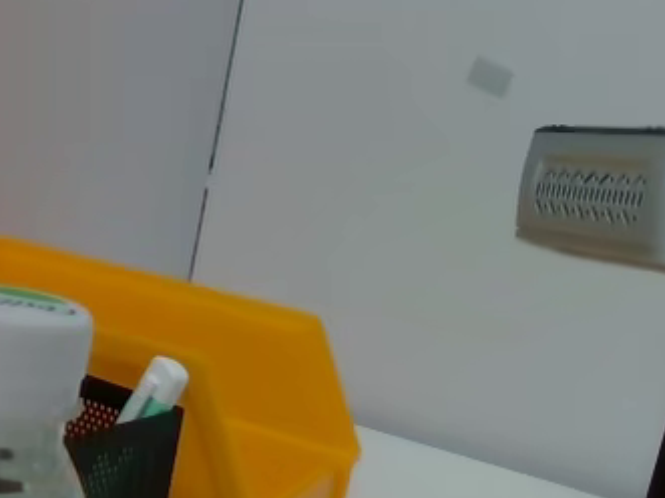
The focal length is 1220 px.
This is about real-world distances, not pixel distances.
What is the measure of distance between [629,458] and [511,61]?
0.956ft

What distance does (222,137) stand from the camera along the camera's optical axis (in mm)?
930

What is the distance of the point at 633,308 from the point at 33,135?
0.418 m

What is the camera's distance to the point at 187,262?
36.78 inches

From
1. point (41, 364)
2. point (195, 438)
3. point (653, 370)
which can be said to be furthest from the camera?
point (653, 370)

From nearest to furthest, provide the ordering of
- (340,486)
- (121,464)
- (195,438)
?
(121,464) < (195,438) < (340,486)

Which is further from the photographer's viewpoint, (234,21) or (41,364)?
(234,21)

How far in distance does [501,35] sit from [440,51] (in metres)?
0.045

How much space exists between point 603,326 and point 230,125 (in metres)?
0.314

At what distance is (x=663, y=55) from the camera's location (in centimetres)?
82.6

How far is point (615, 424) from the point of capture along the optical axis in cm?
85.4

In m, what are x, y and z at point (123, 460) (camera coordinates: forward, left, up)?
(0.406, 0.069, -0.070)

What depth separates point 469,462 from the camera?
2.801ft

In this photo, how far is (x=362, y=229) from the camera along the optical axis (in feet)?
2.959

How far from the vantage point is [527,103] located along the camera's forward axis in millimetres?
857

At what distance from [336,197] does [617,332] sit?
22.6cm

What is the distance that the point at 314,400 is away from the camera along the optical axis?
1.962ft

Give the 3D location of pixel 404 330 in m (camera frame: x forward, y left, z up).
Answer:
(0.898, -0.053, -0.060)

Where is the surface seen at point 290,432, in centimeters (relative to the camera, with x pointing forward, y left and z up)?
(60.3, 2.1, -9.1)

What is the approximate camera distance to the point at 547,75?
85.1cm

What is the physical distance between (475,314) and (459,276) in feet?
0.098

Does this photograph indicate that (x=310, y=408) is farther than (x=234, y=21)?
No

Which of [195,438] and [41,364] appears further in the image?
[195,438]
